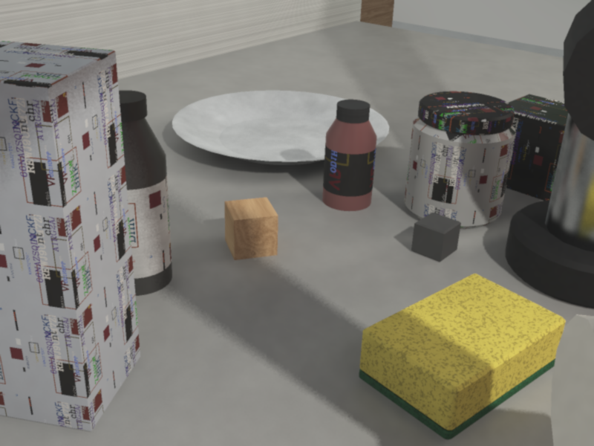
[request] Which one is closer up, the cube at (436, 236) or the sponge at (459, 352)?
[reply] When the cube at (436, 236) and the sponge at (459, 352) are compared by distance to the camera, the closer is the sponge.
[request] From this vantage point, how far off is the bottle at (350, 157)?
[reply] From the lens, the bottle at (350, 157) is about 25.3 inches away.
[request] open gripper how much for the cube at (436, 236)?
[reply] A gripper closing on the cube at (436, 236) needs an opening of about 1.6 inches.
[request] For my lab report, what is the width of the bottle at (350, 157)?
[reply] Width-wise, the bottle at (350, 157) comes in at 1.8 inches.
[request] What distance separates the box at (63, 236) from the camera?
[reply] The box at (63, 236) appears at a camera distance of 13.6 inches.
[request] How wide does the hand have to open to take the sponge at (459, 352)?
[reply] A gripper closing on the sponge at (459, 352) needs an opening of about 3.1 inches.
